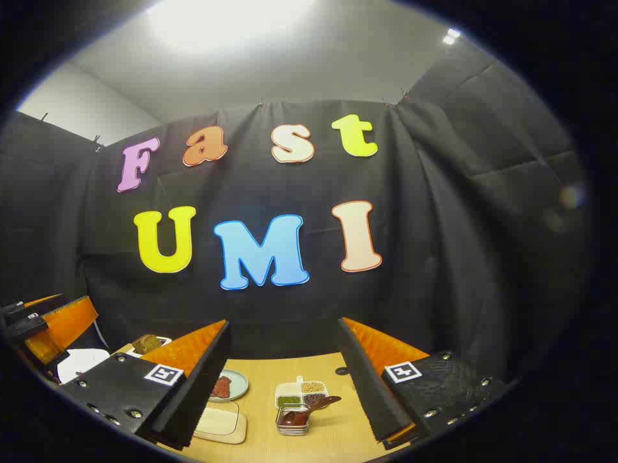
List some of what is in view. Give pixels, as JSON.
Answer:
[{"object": "table", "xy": [268, 437]}, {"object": "small holder", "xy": [292, 421]}, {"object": "wooden spoon", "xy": [313, 406]}]

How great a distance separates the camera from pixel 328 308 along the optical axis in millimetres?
724

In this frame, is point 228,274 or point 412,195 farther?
point 412,195

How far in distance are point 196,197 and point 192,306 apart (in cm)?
49.7

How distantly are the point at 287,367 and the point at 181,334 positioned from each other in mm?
460

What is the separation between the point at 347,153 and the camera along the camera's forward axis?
2.797 feet

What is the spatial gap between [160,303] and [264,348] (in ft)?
1.559

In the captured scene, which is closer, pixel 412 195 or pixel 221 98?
pixel 412 195

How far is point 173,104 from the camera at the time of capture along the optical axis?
61.34 inches

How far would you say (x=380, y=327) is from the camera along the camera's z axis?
2.403ft

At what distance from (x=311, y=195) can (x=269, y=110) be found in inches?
22.82

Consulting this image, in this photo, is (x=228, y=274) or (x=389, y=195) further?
(x=389, y=195)

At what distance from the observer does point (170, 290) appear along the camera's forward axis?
2.139ft

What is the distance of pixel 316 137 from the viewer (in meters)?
0.857

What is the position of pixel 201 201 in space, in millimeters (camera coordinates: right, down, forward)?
(-417, -137, 725)

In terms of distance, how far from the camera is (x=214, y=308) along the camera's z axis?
0.672m

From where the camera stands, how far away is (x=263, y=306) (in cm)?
69.9

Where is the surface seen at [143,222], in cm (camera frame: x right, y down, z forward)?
(-68.9, -4.7, 66.6)
